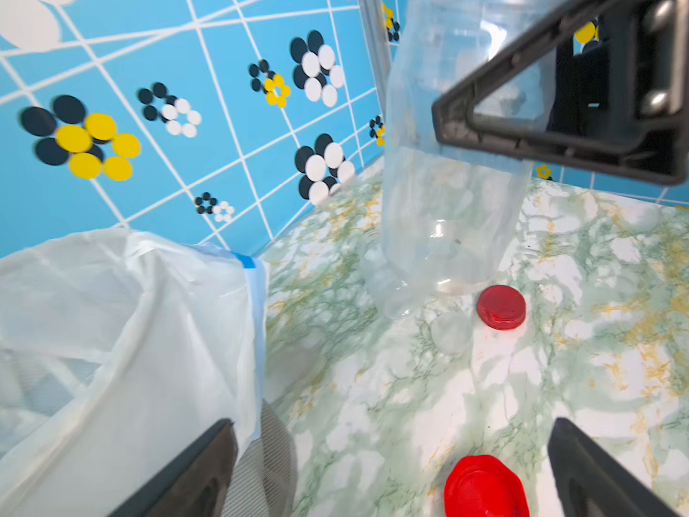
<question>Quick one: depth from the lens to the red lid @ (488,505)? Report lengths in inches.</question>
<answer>11.9 in</answer>
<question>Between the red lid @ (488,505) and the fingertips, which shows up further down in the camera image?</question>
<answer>the red lid @ (488,505)</answer>
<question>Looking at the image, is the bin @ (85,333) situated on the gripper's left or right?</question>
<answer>left</answer>
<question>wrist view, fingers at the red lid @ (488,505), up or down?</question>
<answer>down</answer>
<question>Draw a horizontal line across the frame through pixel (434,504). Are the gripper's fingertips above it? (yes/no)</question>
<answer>yes</answer>
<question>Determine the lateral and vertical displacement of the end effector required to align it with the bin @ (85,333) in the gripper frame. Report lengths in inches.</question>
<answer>left 11.0 in, down 4.2 in</answer>
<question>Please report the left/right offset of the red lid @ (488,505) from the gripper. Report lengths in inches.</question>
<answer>right 3.8 in</answer>
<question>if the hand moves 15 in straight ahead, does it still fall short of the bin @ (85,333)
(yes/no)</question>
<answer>no</answer>
